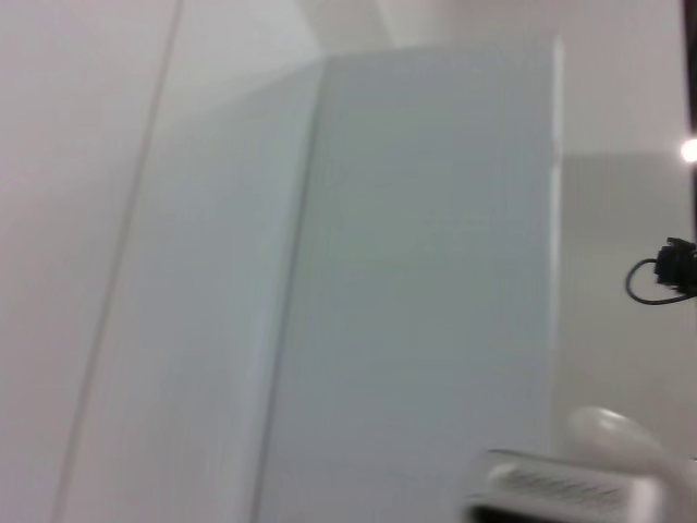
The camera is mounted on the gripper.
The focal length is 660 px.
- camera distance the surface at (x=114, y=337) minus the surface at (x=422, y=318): -27.2 centimeters
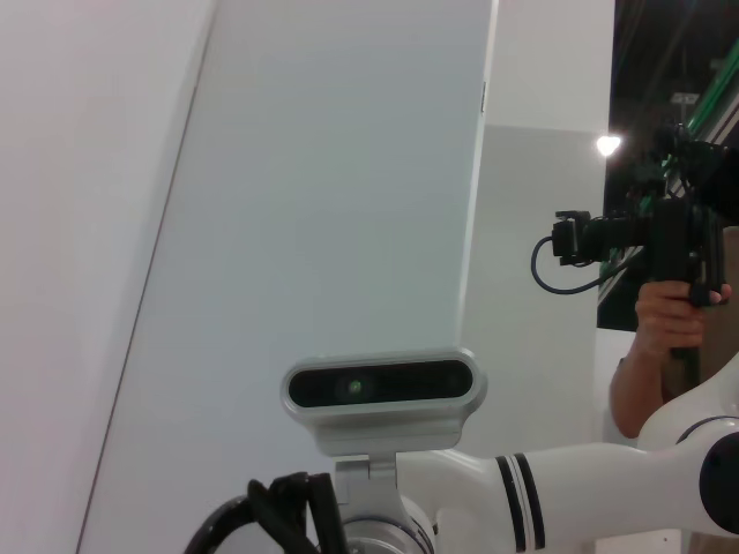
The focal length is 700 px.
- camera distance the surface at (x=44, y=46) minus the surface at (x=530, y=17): -148.9 centimeters
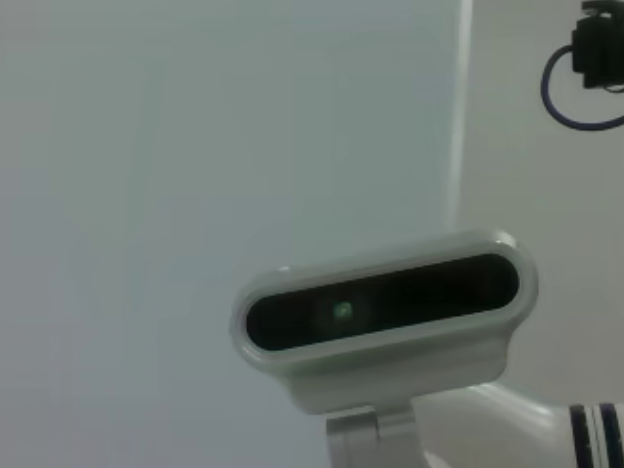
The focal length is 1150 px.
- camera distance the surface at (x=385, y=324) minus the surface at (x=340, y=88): -42.5 centimeters
